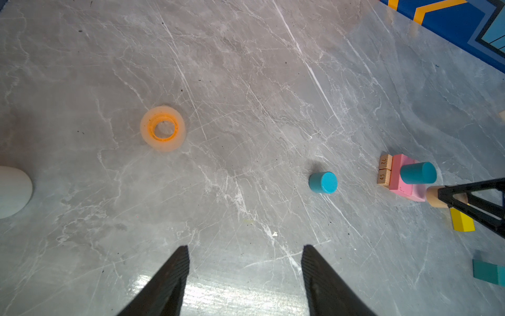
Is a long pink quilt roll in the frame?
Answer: No.
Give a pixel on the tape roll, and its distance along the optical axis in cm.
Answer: (163, 128), 23.6 centimetres
